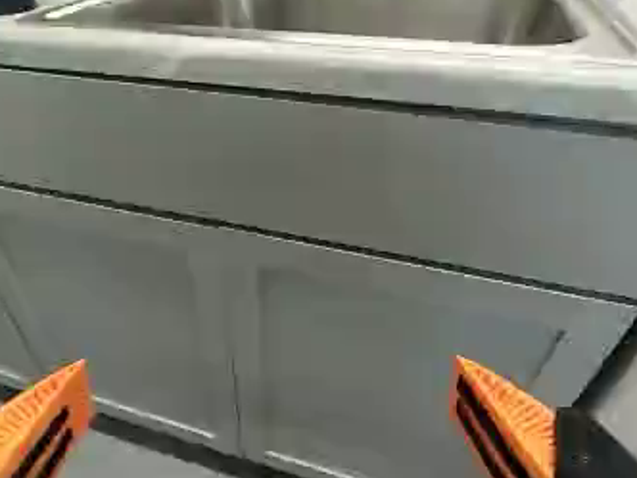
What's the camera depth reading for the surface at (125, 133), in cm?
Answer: 50.0
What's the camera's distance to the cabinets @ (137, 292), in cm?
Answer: 65.8
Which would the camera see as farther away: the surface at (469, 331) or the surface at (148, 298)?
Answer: surface at (148, 298)
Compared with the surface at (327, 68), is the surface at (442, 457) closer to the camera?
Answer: nope
